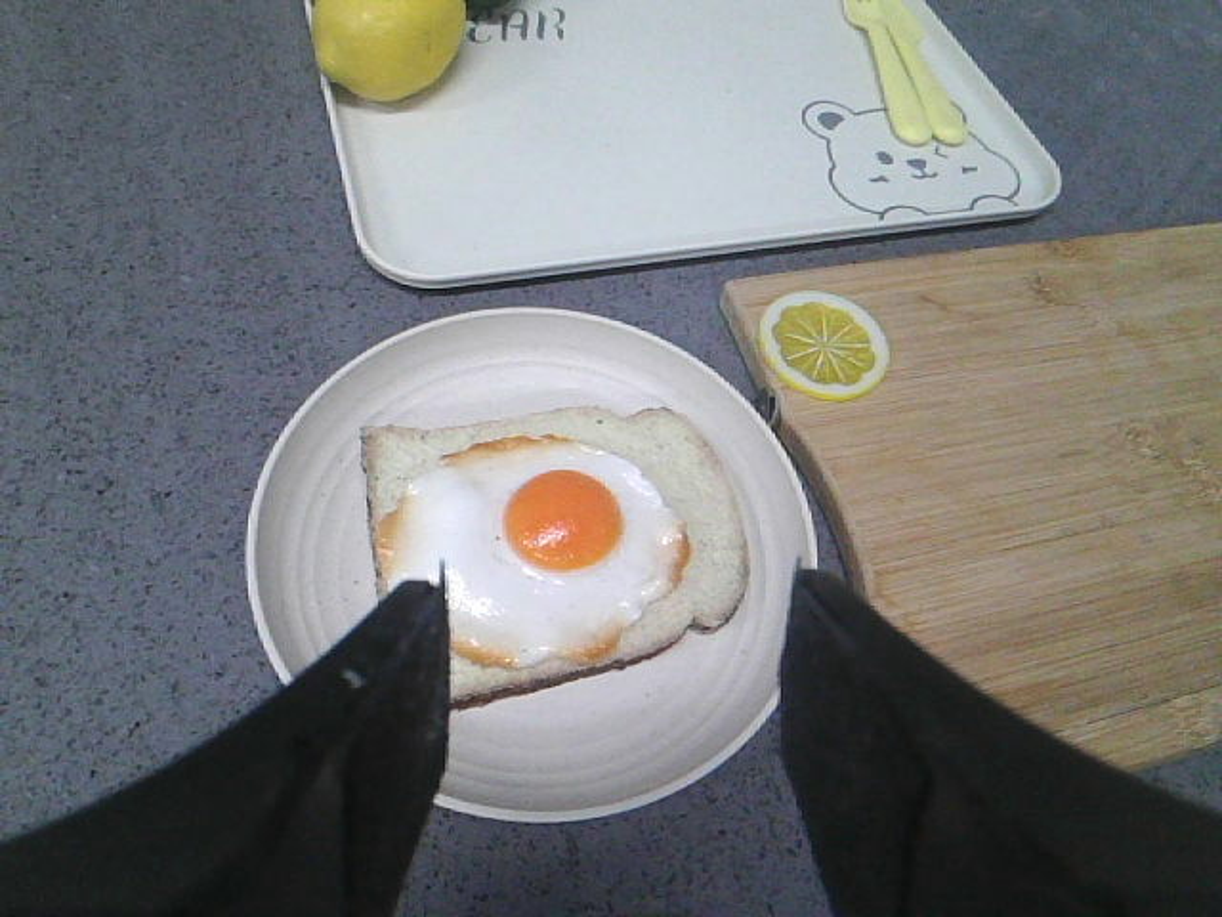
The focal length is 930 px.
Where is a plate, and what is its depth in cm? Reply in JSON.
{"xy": [608, 744], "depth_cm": 31.2}
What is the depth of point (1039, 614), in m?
0.353
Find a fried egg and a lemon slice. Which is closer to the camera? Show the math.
Fried egg: pixel (554, 535), depth ≈ 32.7 cm
Lemon slice: pixel (825, 344), depth ≈ 40.9 cm
Depths: 32.7 < 40.9
Answer: fried egg
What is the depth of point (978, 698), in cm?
8.5
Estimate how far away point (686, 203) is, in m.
0.473
